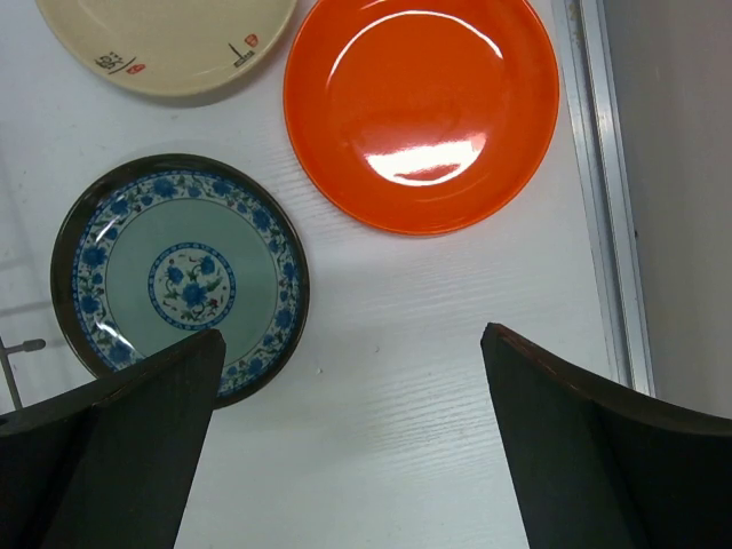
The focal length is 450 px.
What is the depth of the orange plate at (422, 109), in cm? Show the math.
Physical size ≈ 15.1 cm
Edges: (285, 118), (556, 118)
Apparent size = 556 - 285 = 271 px
Depth = focal length · physical size / apparent size = 450 · 15.1 / 271 = 25.1 cm
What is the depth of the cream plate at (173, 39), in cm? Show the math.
Physical size ≈ 11.3 cm
Edges: (65, 49), (272, 49)
Apparent size = 272 - 65 = 207 px
Depth = focal length · physical size / apparent size = 450 · 11.3 / 207 = 24.6 cm
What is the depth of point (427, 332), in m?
0.28
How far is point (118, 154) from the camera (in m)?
0.27
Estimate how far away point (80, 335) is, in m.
0.27
